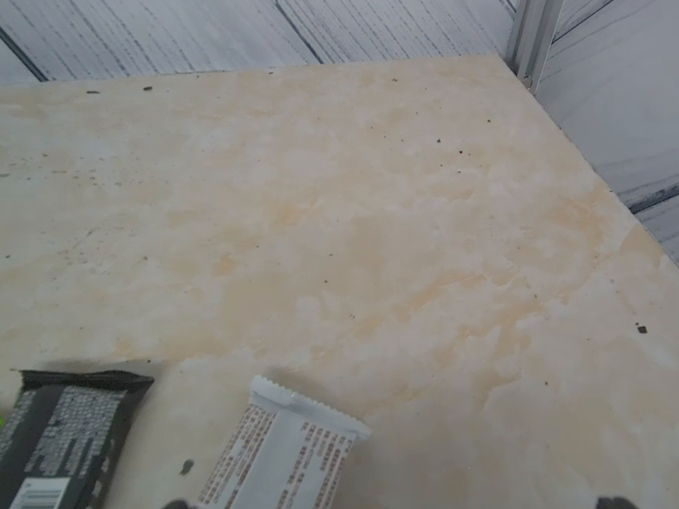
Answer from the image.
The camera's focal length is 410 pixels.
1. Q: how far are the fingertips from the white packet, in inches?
2.9
